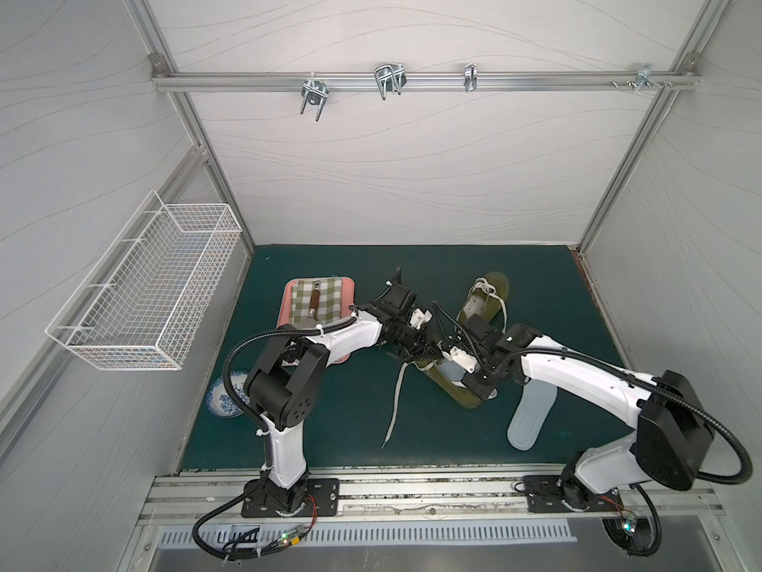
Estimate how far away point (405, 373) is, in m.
0.937
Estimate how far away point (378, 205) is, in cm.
114.2
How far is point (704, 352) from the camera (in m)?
0.778
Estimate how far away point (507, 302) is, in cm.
107.2
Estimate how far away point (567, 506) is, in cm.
73.9
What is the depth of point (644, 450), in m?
0.453
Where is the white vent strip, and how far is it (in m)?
(458, 534), 0.713 m
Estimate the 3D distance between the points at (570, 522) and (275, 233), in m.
1.148
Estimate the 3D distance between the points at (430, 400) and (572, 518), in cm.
38.2
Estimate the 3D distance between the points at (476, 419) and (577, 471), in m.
0.261
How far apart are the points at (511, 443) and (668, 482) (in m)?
0.392
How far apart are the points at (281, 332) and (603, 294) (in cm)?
107.3
